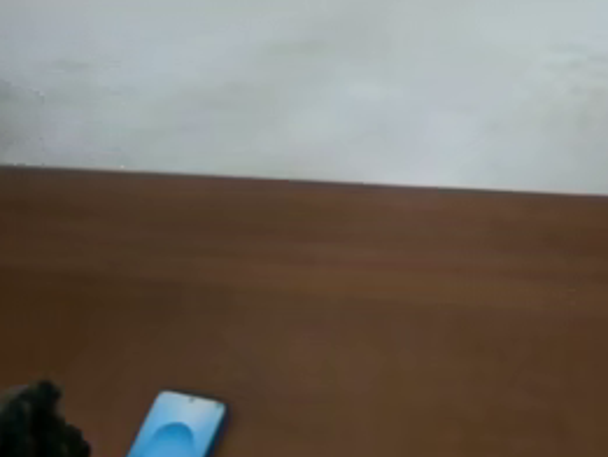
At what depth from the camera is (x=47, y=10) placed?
80.0 centimetres

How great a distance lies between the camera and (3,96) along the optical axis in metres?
0.937

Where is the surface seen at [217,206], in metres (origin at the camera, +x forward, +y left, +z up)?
(0.912, 0.096, 0.028)

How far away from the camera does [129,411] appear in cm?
77.1

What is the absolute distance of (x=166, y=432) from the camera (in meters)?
0.736

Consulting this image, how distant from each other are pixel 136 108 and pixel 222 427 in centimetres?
37.1

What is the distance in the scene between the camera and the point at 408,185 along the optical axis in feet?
2.839

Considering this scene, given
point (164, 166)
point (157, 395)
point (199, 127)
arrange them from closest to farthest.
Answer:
point (157, 395) → point (199, 127) → point (164, 166)

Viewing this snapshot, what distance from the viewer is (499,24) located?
64.9 cm

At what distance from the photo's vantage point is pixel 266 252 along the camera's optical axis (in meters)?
0.852

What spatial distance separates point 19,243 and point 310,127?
1.232ft

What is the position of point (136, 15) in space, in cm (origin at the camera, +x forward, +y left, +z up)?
(77.1, 16.4, 21.3)

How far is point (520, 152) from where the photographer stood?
2.542ft

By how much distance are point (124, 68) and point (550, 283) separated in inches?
19.82

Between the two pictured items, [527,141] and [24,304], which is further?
[24,304]

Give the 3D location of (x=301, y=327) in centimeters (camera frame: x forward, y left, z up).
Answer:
(78.2, -0.1, -9.7)

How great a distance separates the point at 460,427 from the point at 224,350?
0.247 metres

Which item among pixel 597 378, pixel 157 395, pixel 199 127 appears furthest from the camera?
pixel 199 127

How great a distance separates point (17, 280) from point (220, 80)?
0.326 meters

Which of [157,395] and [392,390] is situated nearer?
[392,390]

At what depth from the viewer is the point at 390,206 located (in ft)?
2.801

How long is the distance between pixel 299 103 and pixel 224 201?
169mm

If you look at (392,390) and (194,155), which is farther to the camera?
(194,155)
